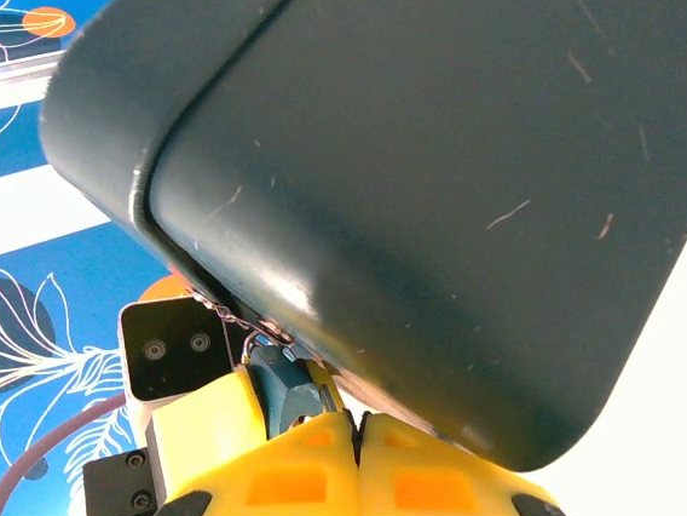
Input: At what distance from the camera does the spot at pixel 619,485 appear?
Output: Roughly 21.6 centimeters from the viewpoint.
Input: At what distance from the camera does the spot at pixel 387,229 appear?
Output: Roughly 6.0 centimeters from the viewpoint.
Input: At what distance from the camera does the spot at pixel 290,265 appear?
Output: Roughly 6.2 centimeters from the viewpoint.
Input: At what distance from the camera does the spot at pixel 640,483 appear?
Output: Roughly 20.1 centimeters from the viewpoint.
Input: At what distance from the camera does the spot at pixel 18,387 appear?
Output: Roughly 65.6 centimeters from the viewpoint.
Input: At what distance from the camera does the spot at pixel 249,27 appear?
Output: Roughly 6.4 centimeters from the viewpoint.
